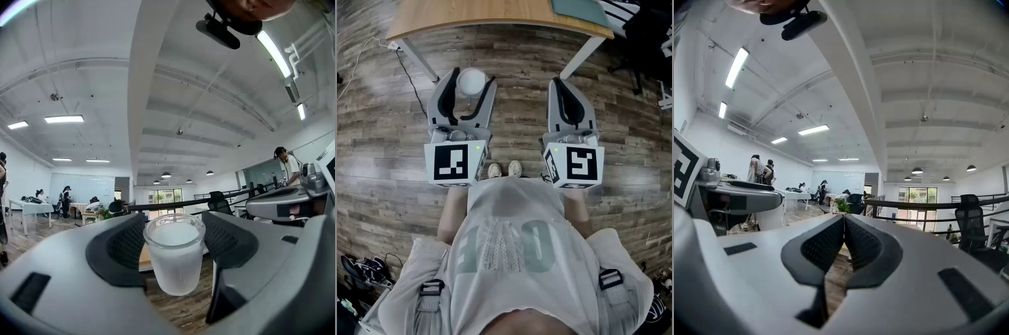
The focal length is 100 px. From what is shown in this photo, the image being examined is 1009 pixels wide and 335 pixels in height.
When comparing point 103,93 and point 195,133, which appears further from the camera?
point 195,133

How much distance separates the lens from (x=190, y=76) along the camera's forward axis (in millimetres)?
1706

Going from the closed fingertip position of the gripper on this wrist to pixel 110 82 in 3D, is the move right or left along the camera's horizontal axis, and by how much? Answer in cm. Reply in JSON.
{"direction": "left", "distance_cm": 147.2}

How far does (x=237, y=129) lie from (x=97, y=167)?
790.3cm

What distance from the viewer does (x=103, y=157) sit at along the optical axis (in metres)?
5.944

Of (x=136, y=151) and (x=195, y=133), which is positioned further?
(x=195, y=133)

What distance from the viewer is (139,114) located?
3.984 ft

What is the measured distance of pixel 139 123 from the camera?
4.488ft

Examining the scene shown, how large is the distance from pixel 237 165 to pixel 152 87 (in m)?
6.448

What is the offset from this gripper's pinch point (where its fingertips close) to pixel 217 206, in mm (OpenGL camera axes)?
(876, -654, -1474)

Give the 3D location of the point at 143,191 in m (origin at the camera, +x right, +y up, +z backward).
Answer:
(-1.954, -1.948, -7.878)

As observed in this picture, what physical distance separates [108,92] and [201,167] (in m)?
8.524

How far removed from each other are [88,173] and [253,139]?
9859 mm

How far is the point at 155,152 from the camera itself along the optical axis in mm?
5554

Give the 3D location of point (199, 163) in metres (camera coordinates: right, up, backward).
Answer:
(2.629, 0.298, -7.935)

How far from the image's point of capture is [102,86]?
6.199ft

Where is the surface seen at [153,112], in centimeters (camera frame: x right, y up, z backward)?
(-49.2, 187.0, -308.1)

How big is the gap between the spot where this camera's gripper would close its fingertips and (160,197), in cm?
811.9

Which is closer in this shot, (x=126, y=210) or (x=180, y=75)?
(x=126, y=210)

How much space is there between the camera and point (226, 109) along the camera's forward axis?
281.0 cm

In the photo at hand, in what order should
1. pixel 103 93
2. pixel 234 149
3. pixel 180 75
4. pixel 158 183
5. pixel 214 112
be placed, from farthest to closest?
pixel 158 183, pixel 234 149, pixel 214 112, pixel 103 93, pixel 180 75

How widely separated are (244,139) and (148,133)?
553.8 cm

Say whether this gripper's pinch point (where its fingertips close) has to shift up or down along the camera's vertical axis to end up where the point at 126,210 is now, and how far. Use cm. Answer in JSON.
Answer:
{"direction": "down", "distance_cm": 59.1}

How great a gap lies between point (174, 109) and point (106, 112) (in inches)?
88.74

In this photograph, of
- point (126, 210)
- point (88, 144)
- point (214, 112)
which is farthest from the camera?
point (88, 144)

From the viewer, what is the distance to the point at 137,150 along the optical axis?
2227 mm

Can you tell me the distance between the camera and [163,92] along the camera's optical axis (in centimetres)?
231.1
